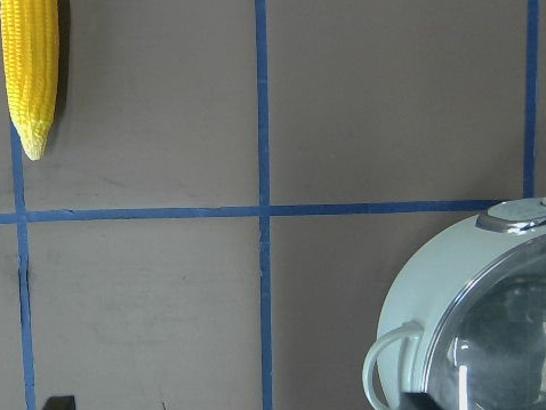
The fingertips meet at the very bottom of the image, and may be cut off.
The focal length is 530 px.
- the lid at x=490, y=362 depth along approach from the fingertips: 0.264m.
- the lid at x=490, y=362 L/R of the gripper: Right.
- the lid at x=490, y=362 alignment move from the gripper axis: Right 0.232m, down 0.091m.
